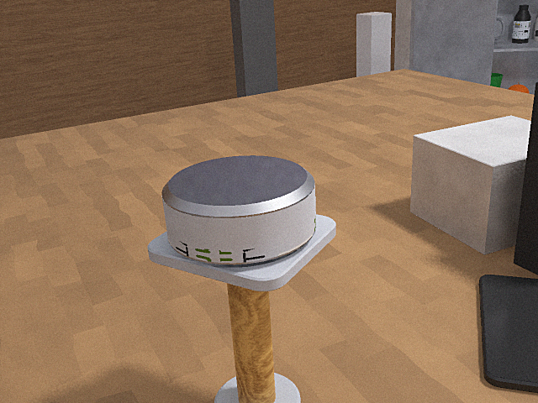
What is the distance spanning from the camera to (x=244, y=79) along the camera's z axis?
284.5 centimetres

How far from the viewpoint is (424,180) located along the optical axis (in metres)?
0.620

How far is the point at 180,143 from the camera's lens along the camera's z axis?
3.122 feet

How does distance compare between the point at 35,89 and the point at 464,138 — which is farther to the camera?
the point at 35,89

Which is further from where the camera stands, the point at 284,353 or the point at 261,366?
the point at 284,353

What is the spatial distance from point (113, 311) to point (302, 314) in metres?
0.164

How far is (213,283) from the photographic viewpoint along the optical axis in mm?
538

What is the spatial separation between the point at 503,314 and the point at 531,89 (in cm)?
191.1

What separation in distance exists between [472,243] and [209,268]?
1.159 ft

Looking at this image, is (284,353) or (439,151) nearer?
(284,353)

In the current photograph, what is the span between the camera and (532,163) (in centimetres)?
49.5

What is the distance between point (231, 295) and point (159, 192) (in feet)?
1.428

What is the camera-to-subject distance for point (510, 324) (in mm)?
442

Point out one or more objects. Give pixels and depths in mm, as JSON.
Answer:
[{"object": "box", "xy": [472, 180], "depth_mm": 551}]

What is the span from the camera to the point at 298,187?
0.993 feet

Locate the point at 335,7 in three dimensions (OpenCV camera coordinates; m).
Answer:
(0.470, -1.363, 4.070)

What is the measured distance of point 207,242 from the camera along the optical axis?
0.292 meters

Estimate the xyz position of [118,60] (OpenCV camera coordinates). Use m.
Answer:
(-0.847, -0.794, 3.265)
